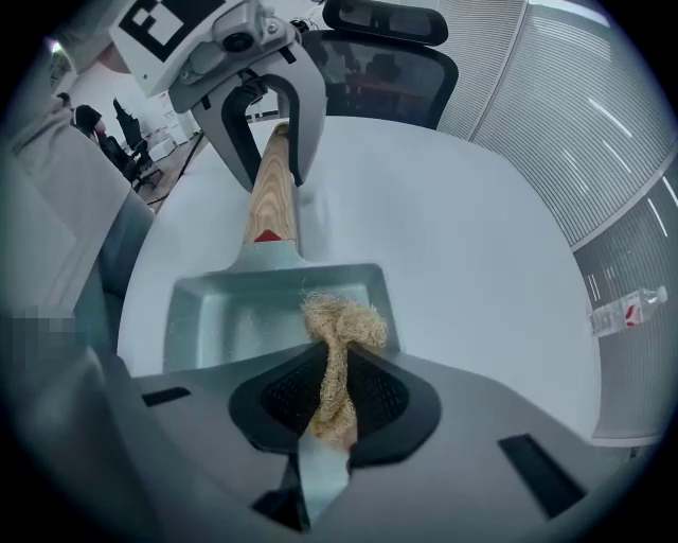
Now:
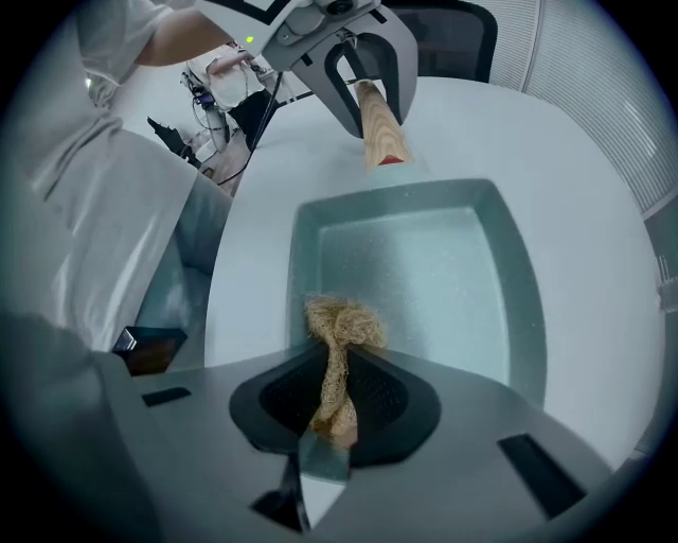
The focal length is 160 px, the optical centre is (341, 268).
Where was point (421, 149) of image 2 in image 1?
[330, 206]
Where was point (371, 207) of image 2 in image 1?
[247, 282]
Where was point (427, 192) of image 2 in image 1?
[300, 274]
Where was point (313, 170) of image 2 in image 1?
[220, 218]
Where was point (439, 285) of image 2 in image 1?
hidden
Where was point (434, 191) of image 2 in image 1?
[309, 273]
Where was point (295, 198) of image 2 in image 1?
[196, 249]
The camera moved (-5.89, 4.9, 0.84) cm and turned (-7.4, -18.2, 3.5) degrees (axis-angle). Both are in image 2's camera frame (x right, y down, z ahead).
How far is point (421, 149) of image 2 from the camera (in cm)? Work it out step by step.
In image 1: (330, 206)
Lens distortion: too large to triangulate
Depth ~ 15.6 cm
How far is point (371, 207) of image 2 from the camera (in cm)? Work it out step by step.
In image 1: (247, 282)
Lens distortion: too large to triangulate
Depth ~ 12.8 cm
